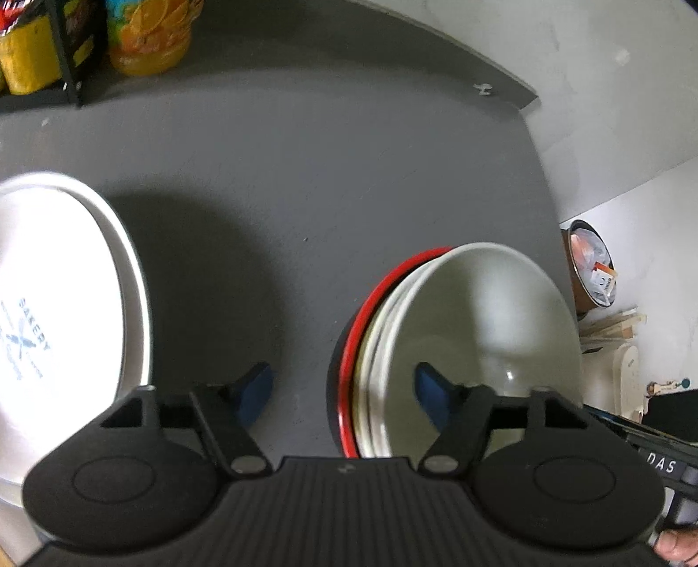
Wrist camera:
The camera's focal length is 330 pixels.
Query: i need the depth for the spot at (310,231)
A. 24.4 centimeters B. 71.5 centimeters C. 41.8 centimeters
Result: A
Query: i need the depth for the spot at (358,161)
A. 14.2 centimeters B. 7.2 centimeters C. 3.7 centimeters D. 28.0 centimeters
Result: D
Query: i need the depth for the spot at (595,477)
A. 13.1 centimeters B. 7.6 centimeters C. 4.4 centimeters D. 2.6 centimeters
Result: C
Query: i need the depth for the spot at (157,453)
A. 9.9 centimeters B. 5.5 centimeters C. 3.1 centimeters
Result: B
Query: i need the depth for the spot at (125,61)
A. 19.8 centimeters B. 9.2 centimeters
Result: A
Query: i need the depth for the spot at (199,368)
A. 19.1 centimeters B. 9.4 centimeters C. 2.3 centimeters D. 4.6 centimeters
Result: A
